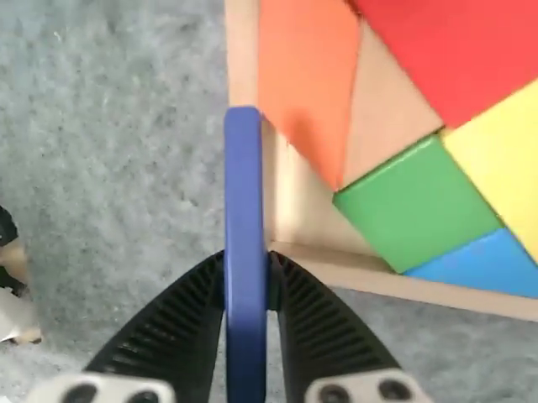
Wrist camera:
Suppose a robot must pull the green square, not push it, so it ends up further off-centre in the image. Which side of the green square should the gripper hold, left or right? Right
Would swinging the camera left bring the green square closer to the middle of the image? No
